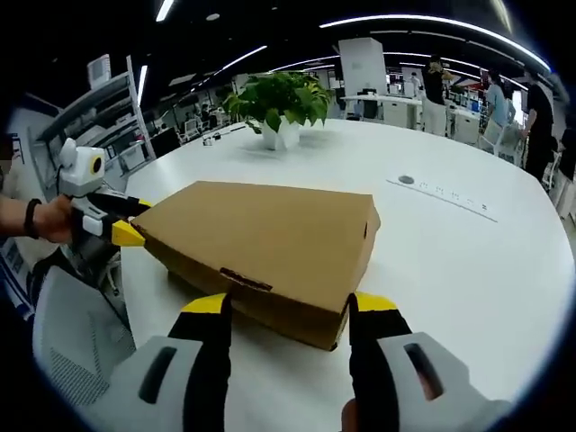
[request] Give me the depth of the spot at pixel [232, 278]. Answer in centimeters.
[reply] 11.0 cm
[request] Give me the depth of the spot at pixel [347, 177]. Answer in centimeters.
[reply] 42.2 cm
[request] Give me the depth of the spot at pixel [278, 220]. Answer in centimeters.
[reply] 16.0 cm
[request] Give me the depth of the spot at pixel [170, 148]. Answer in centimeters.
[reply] 220.7 cm
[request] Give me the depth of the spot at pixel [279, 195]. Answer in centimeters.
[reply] 20.3 cm
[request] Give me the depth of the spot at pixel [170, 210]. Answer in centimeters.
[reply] 20.6 cm
